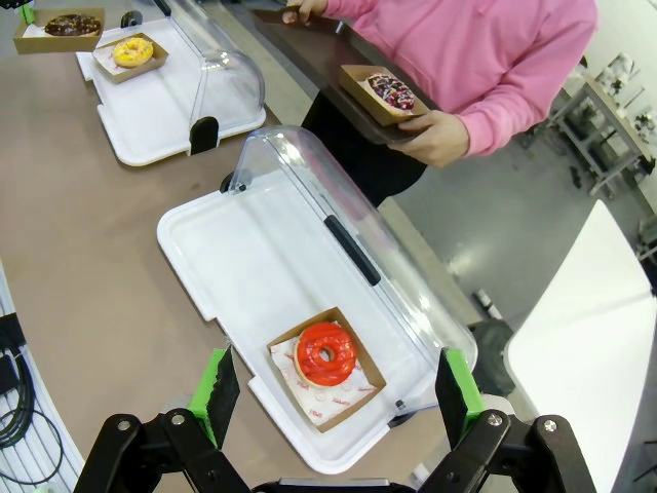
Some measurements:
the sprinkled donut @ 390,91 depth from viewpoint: 53.3 cm
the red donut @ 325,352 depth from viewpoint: 52.4 cm
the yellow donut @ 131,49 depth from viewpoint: 64.4 cm
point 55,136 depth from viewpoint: 53.1 cm
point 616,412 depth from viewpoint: 78.6 cm
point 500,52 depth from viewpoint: 57.8 cm
